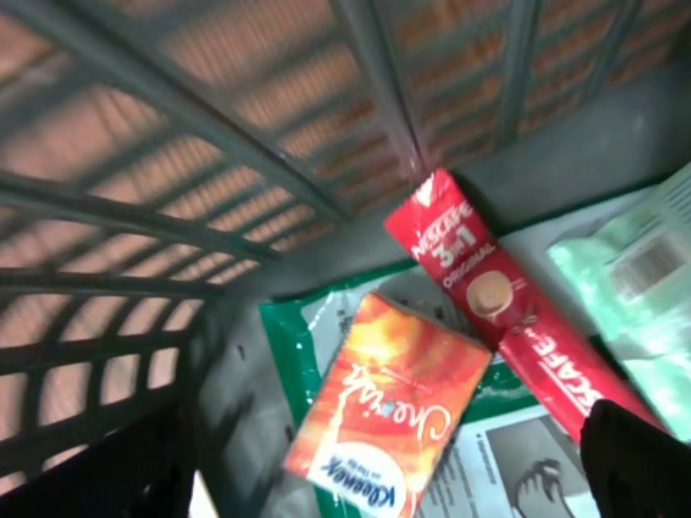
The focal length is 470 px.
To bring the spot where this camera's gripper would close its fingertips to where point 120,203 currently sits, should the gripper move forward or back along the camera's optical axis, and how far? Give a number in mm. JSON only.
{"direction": "forward", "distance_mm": 18}

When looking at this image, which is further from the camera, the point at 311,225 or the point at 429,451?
the point at 311,225

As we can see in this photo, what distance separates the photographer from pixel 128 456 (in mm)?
78

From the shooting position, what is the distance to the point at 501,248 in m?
0.178

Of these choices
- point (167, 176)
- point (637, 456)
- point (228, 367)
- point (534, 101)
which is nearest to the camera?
point (637, 456)

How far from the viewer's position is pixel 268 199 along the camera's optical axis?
147 millimetres

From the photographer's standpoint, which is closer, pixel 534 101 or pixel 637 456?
pixel 637 456

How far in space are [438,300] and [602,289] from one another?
0.064 meters

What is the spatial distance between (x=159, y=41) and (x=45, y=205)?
0.159 ft

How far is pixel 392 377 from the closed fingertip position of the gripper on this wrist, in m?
0.072

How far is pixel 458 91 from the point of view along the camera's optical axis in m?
0.130

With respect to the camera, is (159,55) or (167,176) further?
(167,176)

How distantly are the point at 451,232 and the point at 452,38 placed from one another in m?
0.090

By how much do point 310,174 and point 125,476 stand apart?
9.2 cm

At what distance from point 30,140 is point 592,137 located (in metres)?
0.193

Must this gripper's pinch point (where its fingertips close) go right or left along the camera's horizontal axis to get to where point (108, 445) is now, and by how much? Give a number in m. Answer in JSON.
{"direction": "left", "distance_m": 0.044}

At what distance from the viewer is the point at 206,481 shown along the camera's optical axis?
216 mm

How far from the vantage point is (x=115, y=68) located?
0.248 ft

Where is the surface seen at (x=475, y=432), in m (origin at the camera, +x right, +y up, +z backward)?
(0.054, -0.072, -0.189)

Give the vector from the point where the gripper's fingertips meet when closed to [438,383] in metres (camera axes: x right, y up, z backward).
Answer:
(0.026, -0.010, -0.069)

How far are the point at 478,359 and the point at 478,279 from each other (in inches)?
1.26

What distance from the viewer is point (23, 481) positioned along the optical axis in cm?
14.9

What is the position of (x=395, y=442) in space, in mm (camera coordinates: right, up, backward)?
(18, -65, -164)

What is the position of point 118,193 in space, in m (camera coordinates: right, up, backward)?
(-0.050, 0.015, -0.109)

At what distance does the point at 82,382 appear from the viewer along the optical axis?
0.170 meters

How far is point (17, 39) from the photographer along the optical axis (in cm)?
6.5

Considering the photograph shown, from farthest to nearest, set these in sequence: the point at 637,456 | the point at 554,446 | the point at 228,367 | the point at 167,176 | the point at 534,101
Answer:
the point at 228,367 → the point at 554,446 → the point at 534,101 → the point at 167,176 → the point at 637,456
